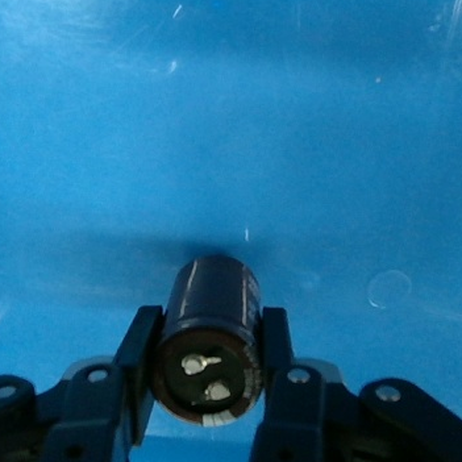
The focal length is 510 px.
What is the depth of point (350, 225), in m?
0.18
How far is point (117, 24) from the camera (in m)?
0.15
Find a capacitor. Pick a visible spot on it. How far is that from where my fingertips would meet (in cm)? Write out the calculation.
Where the fingertips would meet: at (210, 355), depth ≈ 16.4 cm
Capacitor: at (208, 331), depth ≈ 12.4 cm
Forward = object depth − fingertip depth = 12.4 − 16.4 = -4.0 cm
Right of the fingertips ≈ 0.2 cm
Down from the fingertips ≈ -2.1 cm
Total distance = √(forward² + right² + down²) = √((-4.0)² + 0.2² + (-2.1)²) = 4.5 cm
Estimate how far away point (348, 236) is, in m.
0.18
